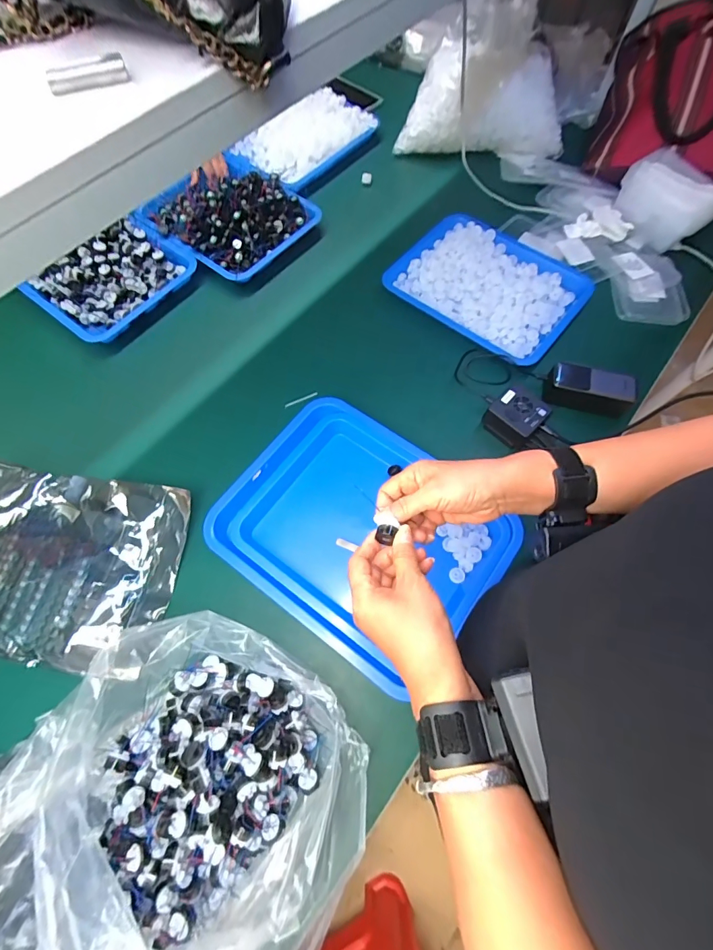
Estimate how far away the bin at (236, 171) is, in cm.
77.7
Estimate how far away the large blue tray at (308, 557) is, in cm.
59.0
